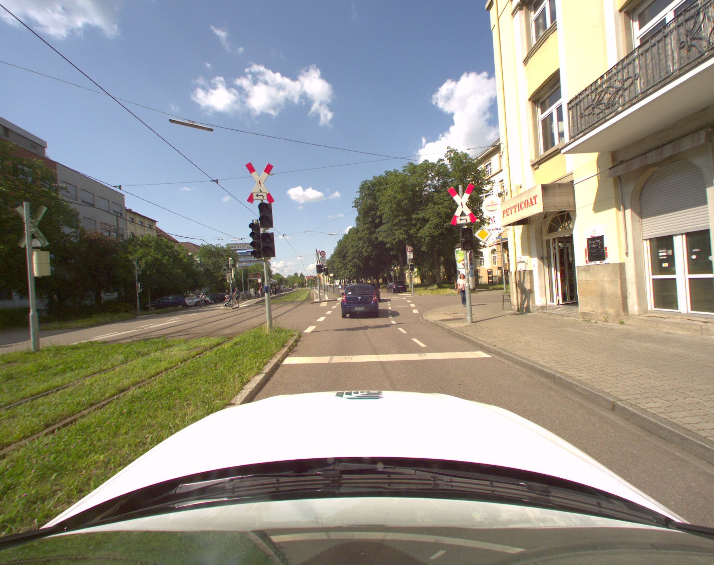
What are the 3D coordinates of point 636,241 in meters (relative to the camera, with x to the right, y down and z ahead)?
(6.50, -0.95, 6.73)

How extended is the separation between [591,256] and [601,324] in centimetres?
179

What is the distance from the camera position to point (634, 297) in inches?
266

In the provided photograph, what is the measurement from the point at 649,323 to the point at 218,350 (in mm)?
9644

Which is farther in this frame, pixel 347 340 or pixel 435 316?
pixel 435 316

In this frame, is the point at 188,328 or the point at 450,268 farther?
the point at 450,268

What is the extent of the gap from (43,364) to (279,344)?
5440 millimetres

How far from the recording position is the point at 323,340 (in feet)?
26.0

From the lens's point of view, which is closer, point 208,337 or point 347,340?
point 347,340

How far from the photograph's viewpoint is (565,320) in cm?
804

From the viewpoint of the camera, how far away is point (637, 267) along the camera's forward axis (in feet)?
22.1

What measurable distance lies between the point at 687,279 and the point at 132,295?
4366cm

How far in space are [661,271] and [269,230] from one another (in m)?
9.91

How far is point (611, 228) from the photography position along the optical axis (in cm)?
707

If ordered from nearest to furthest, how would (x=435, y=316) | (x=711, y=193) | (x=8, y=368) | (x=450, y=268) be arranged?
(x=711, y=193) → (x=8, y=368) → (x=435, y=316) → (x=450, y=268)

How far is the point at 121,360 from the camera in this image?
6.62 m

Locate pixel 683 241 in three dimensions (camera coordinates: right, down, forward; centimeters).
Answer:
(669, -84, 596)

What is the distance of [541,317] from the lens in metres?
8.83

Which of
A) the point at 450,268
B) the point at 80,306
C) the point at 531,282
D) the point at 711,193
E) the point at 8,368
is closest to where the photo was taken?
the point at 711,193

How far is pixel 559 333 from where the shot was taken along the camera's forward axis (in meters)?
6.72

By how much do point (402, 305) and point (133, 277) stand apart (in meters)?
26.9

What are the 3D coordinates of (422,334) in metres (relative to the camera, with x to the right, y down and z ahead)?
(1.94, 1.52, 8.55)

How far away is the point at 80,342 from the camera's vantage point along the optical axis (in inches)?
413
